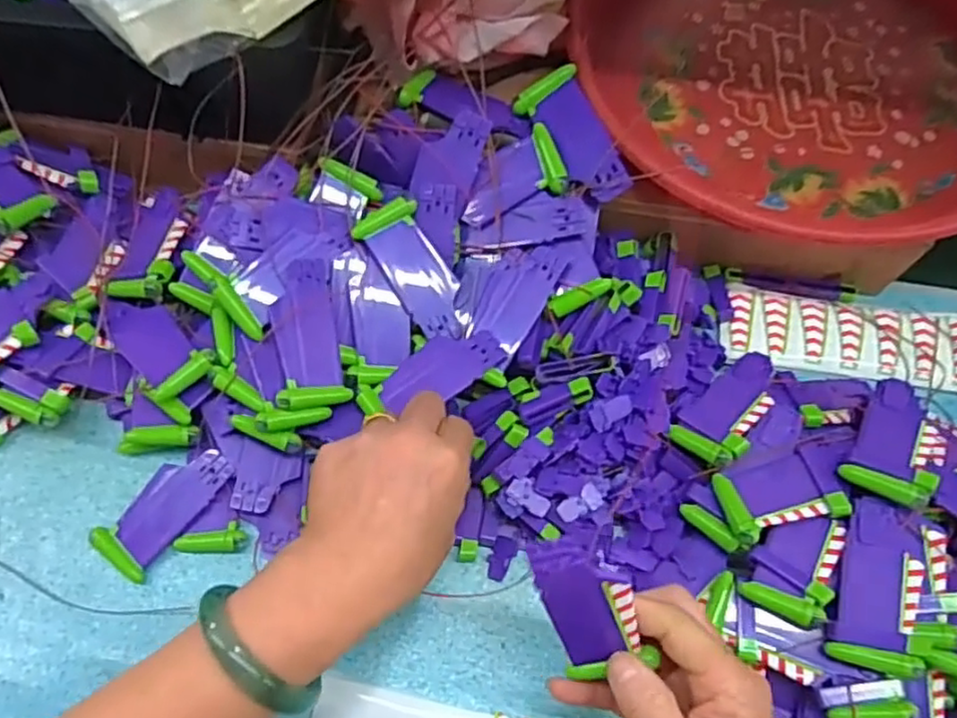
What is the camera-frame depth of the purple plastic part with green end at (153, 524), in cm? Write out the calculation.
Edge pixels: (215, 450), (114, 567)
True size parallel to the image plane ≈ 9.4 cm
Size in pixels = √((215 − 114)² + (567 − 450)²) = 155 px
Focal length ≈ 680 px
Distance = focal length × true size / size in pixels = 680 × 9.4 / 155 = 41.2 cm
